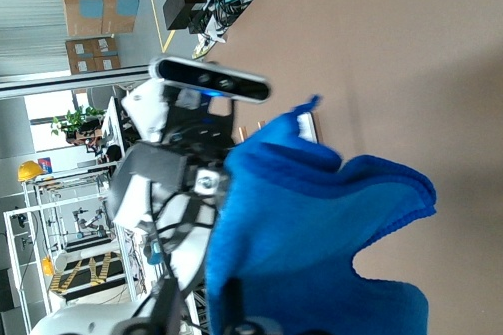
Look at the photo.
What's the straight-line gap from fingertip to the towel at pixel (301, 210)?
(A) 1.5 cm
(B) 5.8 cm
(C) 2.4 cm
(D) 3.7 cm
B
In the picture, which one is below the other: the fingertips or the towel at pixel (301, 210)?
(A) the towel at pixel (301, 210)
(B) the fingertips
B
